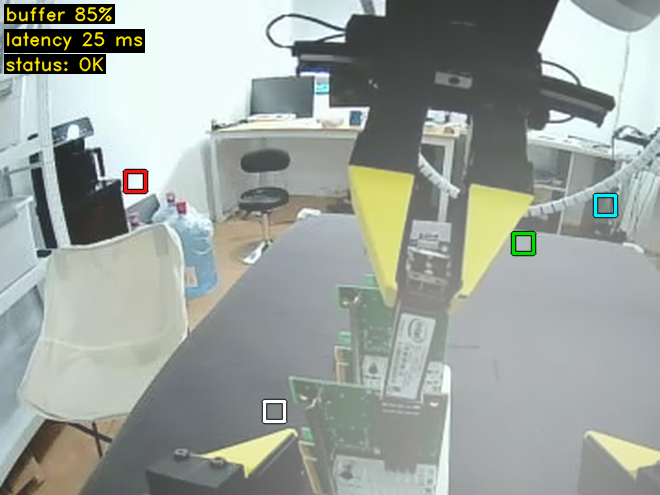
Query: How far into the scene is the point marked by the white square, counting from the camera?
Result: About 32 centimeters
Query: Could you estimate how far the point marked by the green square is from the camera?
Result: About 62 centimeters
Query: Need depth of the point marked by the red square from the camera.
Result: About 217 centimeters
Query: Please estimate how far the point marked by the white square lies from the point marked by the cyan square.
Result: About 286 centimeters
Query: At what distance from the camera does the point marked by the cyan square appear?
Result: About 229 centimeters
